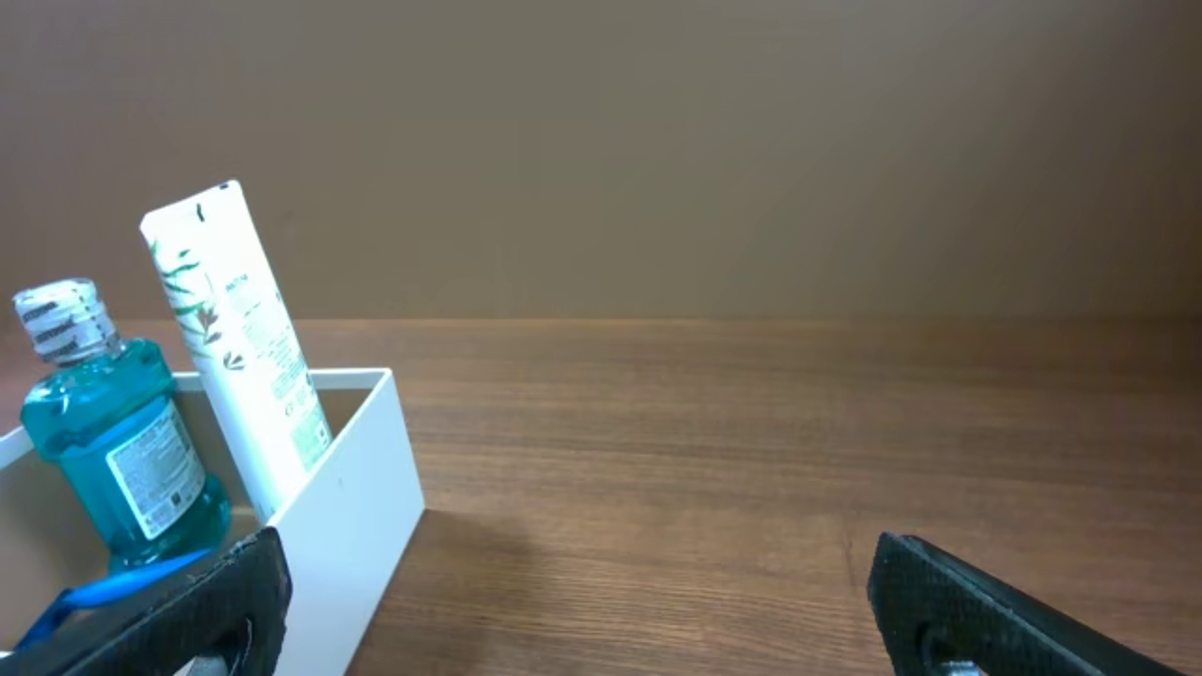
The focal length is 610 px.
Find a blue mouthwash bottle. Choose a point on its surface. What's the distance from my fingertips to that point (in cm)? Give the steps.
Where the fingertips would meet: at (594, 559), depth ~ 9.5 cm
Blue mouthwash bottle: at (102, 421), depth ~ 29.1 cm
Forward = object depth - fingertip depth = 29.1 - 9.5 = 19.6 cm
Right of the fingertips ~ -23.8 cm
Down from the fingertips ~ 0.6 cm
Distance = sqrt(forward**2 + right**2 + down**2) = sqrt(19.6**2 + (-23.8)**2 + 0.6**2) = 30.8 cm
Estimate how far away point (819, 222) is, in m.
0.571
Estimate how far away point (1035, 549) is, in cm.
32.9
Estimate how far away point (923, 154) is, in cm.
53.2
